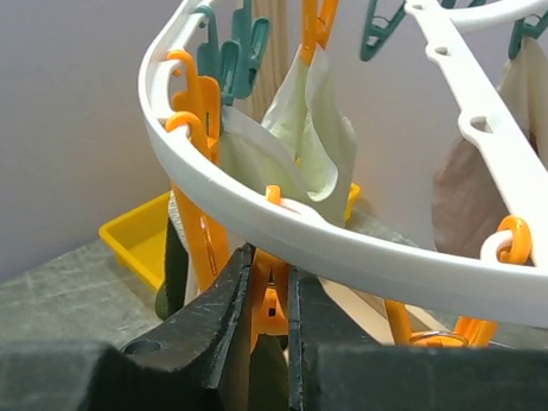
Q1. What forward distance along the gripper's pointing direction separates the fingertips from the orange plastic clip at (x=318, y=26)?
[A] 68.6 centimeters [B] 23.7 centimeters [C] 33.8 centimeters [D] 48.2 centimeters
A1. B

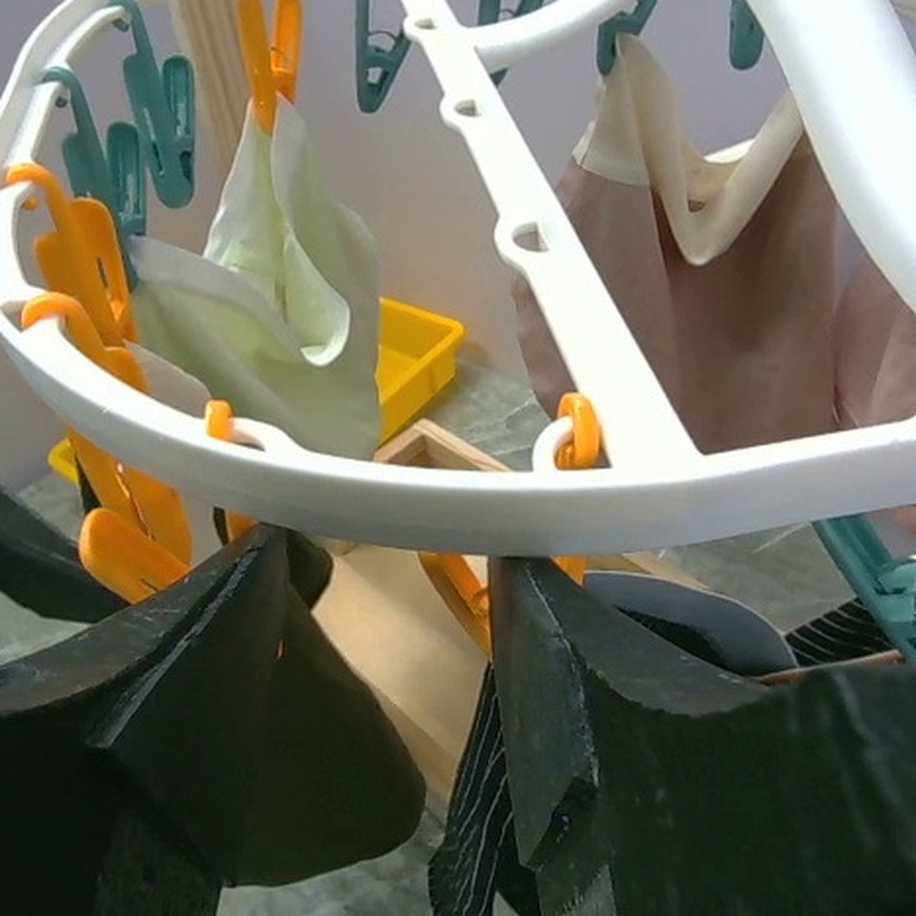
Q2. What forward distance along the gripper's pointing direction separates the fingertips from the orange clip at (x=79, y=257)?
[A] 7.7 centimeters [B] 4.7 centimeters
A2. A

